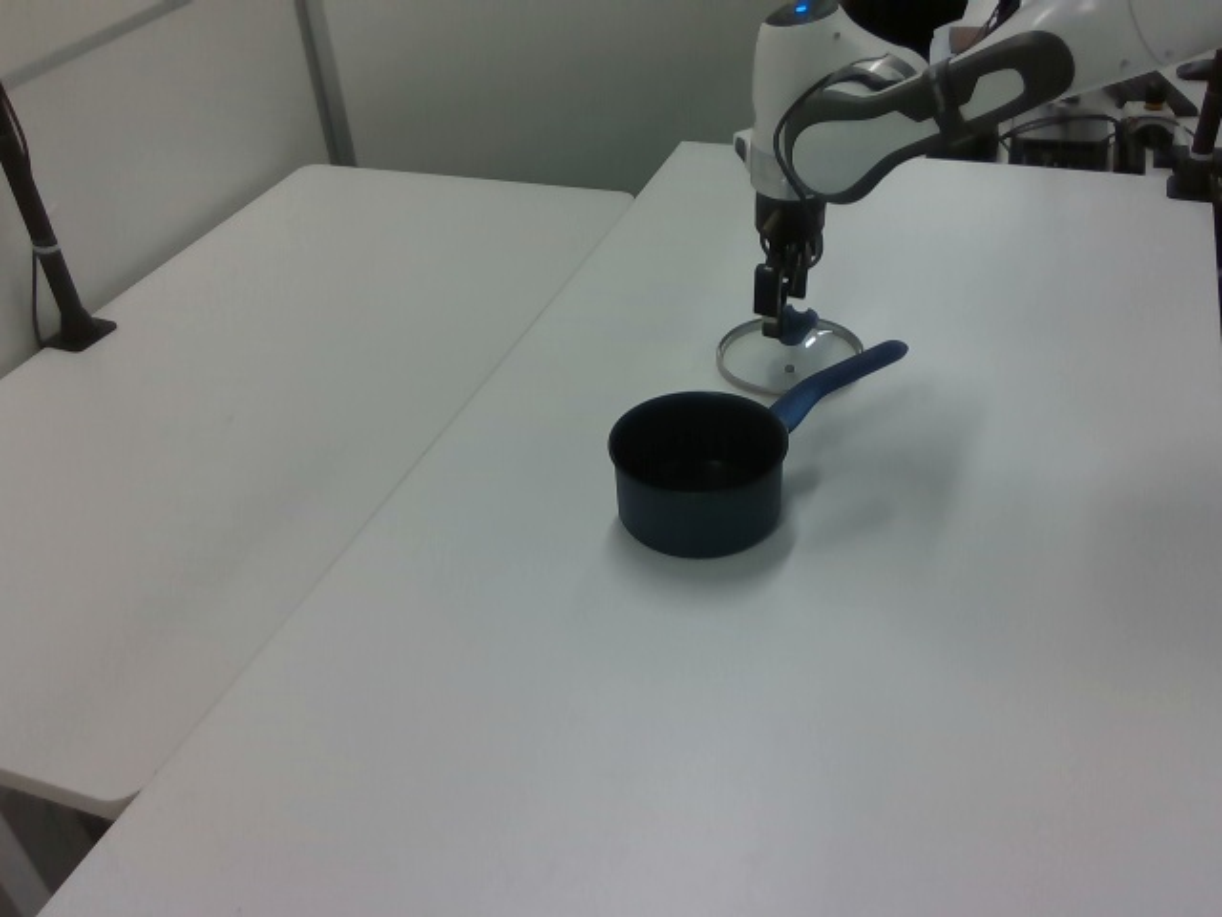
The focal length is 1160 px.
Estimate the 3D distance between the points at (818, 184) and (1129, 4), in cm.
28.2
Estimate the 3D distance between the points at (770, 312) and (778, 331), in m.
0.046
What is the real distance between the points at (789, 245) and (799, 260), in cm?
3.1
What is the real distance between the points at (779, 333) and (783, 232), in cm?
12.4
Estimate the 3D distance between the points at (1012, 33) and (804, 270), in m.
0.435
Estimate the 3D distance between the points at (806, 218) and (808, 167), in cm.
16.9
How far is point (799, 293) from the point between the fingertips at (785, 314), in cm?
4.0
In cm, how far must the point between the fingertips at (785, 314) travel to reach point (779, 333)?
4.7
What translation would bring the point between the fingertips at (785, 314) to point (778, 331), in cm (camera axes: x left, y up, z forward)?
1.5, -2.4, -4.1
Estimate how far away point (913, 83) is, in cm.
97.7
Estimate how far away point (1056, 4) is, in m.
0.914
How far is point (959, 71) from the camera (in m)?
0.947
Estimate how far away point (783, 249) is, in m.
1.233
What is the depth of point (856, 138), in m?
1.010
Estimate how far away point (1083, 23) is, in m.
0.906
